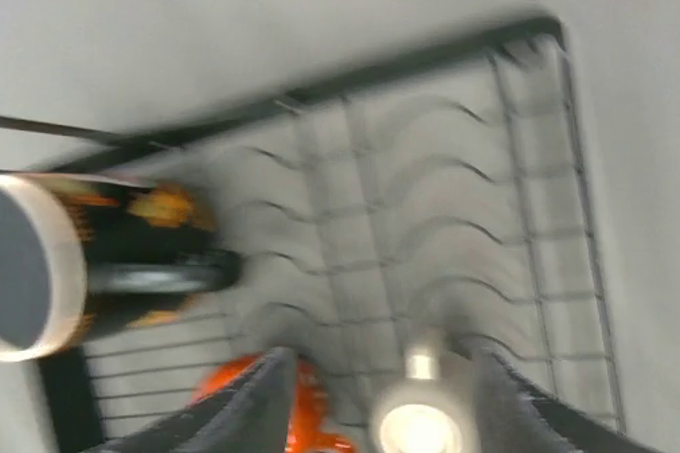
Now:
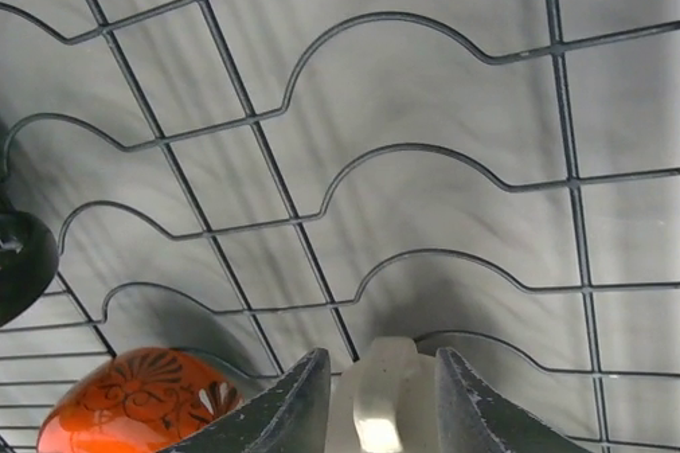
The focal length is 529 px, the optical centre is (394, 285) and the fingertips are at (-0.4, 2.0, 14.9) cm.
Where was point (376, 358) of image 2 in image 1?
[421, 333]
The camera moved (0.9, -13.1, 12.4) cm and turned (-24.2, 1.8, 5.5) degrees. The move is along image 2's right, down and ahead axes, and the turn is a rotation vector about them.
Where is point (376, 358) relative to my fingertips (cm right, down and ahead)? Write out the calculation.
Match in image 1: (421, 333)
Lens distortion: small
With the camera's turn undone = (421, 333) rotated by (24.2, -1.8, -5.5) degrees = (399, 101)
Shift in y = 101 - 358 = -257 px
Pixels from centre = 101 - 285 = -184 px
Depth = (focal length * move down - pixels from centre * move ahead) / shift = (529 * (-13.1) - (-184) * 12.4) / (-257) = (-6929.9 - (-2281.6)) / (-257) = -4648.3 / (-257) = 18.1 cm
Right of the camera = (x - centre x) * depth / focal length = (376 - 394) * 18.1 / 529 = -0.6 cm
Down from the camera = (y - centre y) * depth / focal length = (358 - 285) * 18.1 / 529 = 2.5 cm
From the fingertips = (right, down, depth) - fingertips = (-0.6, 2.5, 18.1) - (-0.4, 2.0, 14.9) = (-0.2, 0.5, 3.2) cm
Between the fingers? no
